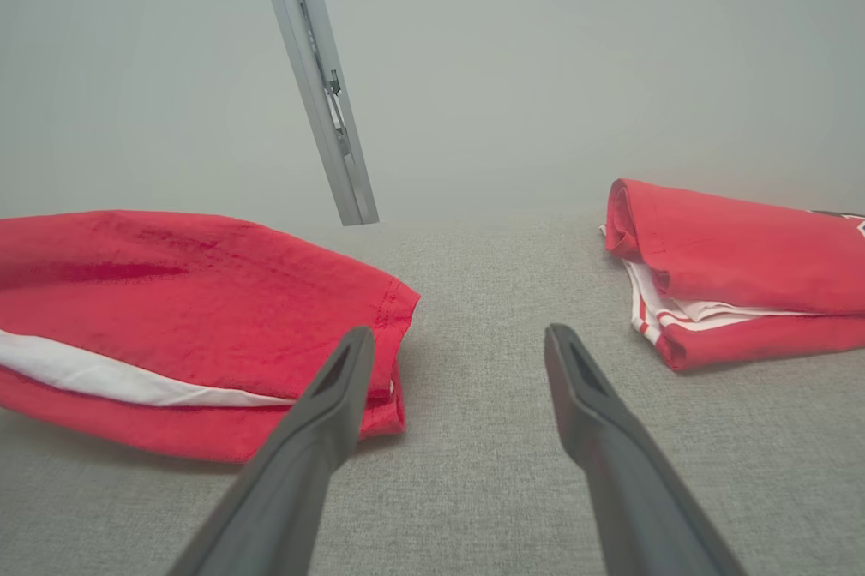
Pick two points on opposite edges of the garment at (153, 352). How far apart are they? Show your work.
Physical span ≈ 12.1 cm
Endpoints: (143, 448), (168, 214)
Span in pixels = sqrt((168 - 143)^2 + (448 - 214)^2) = 235 px
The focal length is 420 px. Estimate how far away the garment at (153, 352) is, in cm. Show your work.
Depth = focal length * physical span / span in pixels = 420 * 12.1 / 235 = 21.6 cm
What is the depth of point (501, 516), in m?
0.169
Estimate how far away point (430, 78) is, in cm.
65.0
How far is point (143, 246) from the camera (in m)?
0.227
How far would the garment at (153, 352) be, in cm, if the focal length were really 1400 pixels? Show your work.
Depth = focal length * physical span / span in pixels = 1400 * 12.1 / 235 = 72.1 cm
